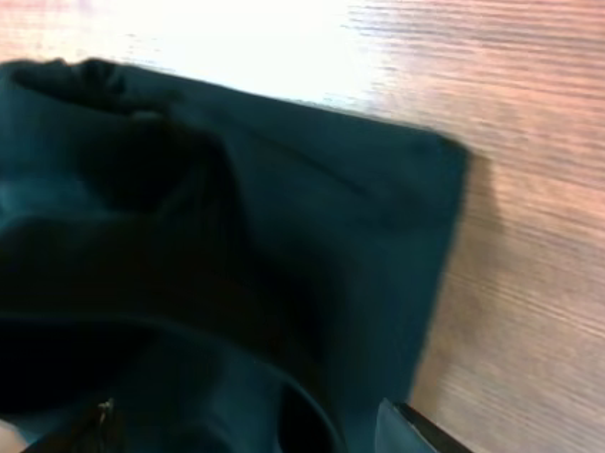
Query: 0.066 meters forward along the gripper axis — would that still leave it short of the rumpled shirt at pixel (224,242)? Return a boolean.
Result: true
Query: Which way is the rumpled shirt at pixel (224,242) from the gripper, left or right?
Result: left
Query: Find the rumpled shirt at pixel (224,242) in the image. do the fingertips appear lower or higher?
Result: lower
